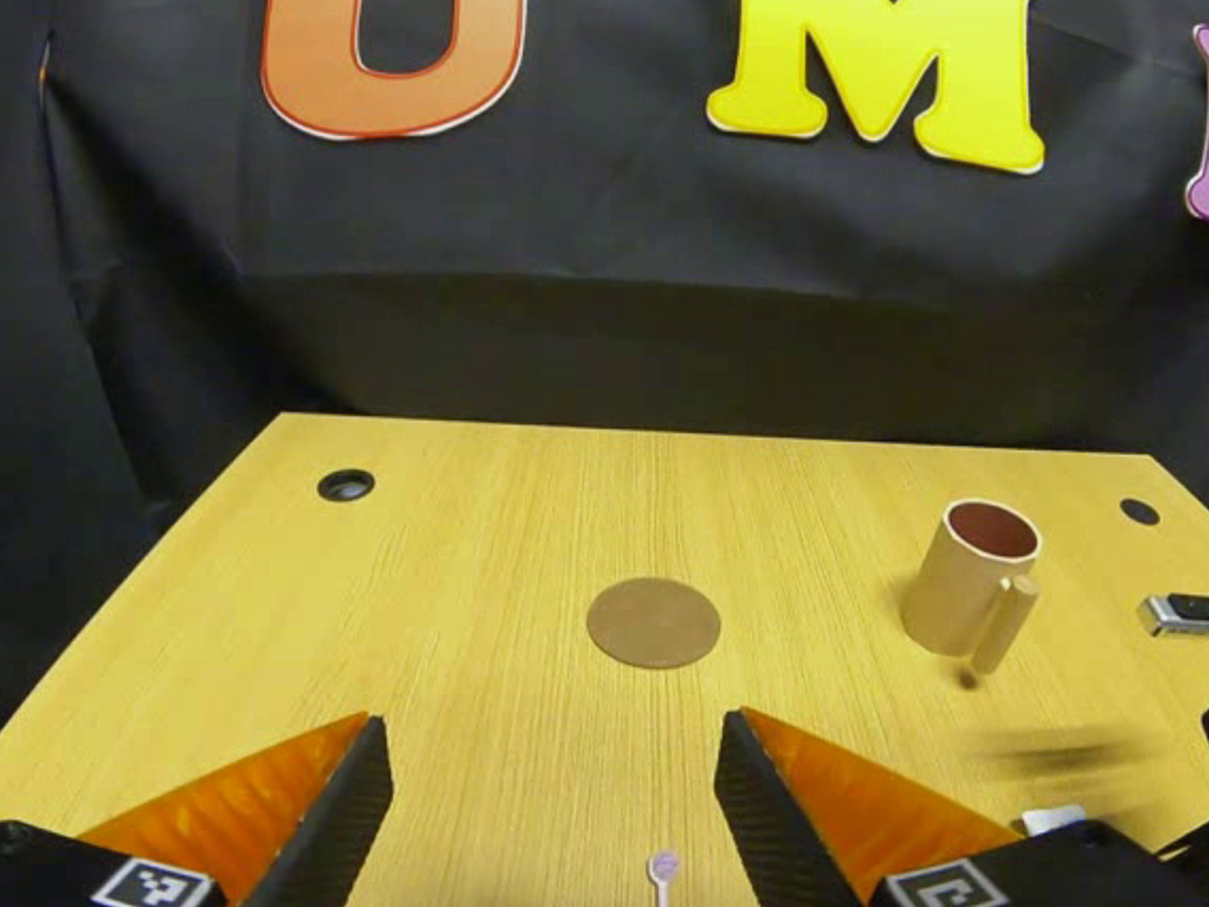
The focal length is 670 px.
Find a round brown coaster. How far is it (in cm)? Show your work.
Position in the image: (653, 623)
Endpoints: (588, 607), (716, 639)
Apparent size = sqrt((716 - 588)^2 + (639 - 607)^2) = 132 px
True size: about 8.1 cm
Depth = focal length * true size / apparent size = 670 * 8.1 / 132 = 41.1 cm
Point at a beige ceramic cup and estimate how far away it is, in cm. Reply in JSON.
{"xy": [974, 574], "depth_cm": 32.7}
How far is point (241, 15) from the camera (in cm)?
44.4
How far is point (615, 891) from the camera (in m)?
0.23
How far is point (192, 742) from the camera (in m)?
0.28
